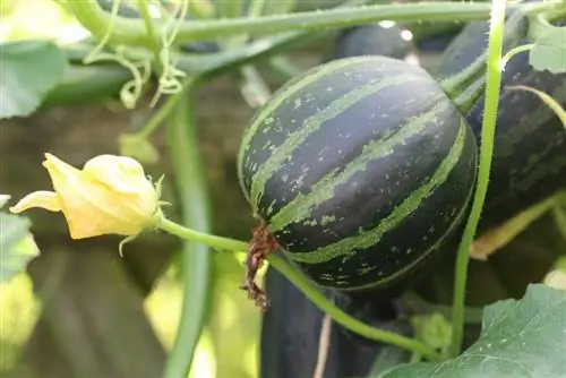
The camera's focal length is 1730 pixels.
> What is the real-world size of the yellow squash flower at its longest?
About 6.4 centimetres.
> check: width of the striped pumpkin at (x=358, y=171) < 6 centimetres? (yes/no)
No.
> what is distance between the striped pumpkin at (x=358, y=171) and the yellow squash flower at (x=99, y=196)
About 11.8 centimetres.
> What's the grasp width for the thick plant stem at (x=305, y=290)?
About 0.7 centimetres.
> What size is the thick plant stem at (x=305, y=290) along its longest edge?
About 14.7 centimetres.
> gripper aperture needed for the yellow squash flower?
About 3.5 centimetres.
